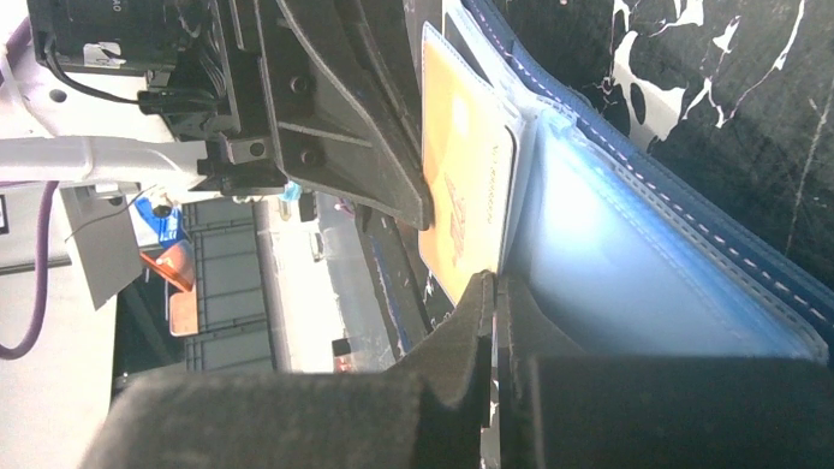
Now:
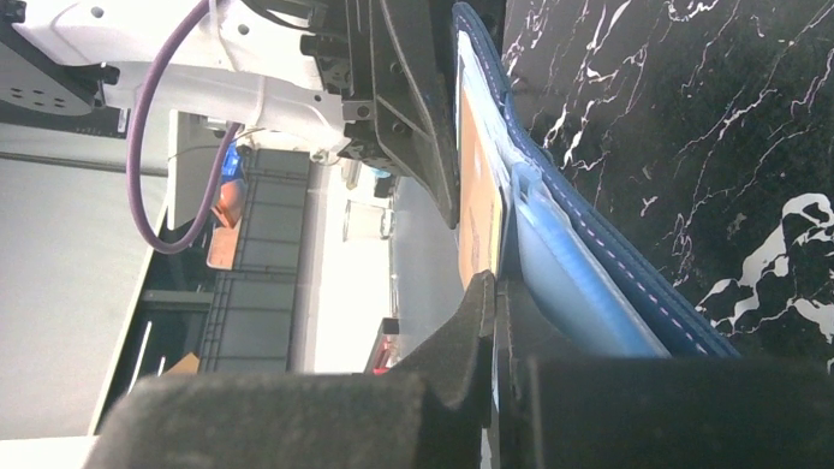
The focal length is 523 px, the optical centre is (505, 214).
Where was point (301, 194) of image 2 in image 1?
[250, 238]
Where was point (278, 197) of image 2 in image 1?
[227, 248]
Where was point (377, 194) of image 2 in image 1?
[304, 218]
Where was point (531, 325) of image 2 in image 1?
on the gripper
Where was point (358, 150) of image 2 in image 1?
[213, 180]
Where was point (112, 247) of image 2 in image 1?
[69, 344]
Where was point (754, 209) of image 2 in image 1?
hidden
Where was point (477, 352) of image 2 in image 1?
on the gripper
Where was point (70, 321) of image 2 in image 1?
[44, 432]
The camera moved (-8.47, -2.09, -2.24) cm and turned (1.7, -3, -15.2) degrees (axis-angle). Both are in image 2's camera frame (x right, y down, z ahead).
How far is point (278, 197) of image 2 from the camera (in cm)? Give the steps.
Match in image 1: (227, 248)
Lens distortion: small
Without the rotation = (227, 248) rotated by (-1.7, 3, 15.2) degrees = (260, 194)
Shift in x = 260 - 278 = -18 px
Pixels from centre = 260 - 505 = -245 px
Depth = (focal length × move right - pixels from centre × move ahead) / shift = (523 × (-8.47) - (-245) × (-2.24)) / (-18) = (-4429.81 - 548.8) / (-18) = -4978.61 / (-18) = 276.6 cm
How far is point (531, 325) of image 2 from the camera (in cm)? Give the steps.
Match in image 1: it moves with the camera, so can't triangulate
Depth ≈ 10.0 cm
